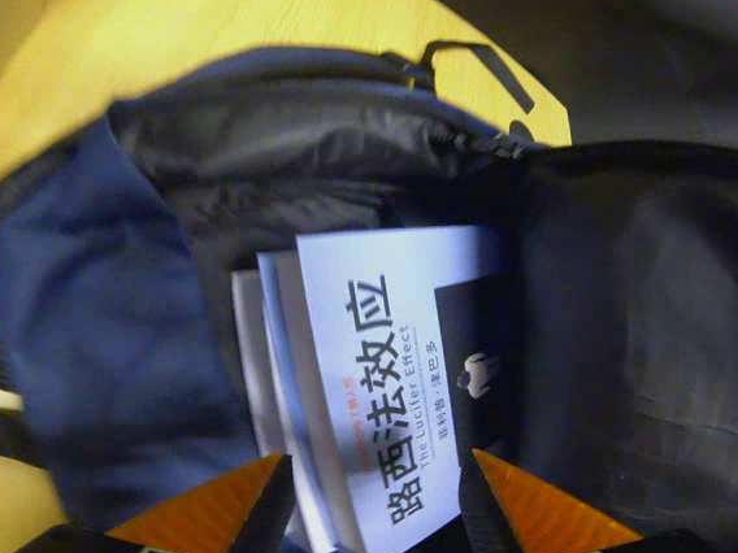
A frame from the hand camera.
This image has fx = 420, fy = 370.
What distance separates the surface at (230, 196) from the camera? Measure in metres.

About 0.192 m.

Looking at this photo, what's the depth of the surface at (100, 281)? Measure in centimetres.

About 15.7 cm.

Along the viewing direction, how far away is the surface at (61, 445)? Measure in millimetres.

About 132 mm.

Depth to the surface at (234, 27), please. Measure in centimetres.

About 22.7 cm.

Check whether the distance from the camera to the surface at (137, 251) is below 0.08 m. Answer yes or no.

No.

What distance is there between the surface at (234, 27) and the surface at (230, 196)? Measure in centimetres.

About 15.9 cm.

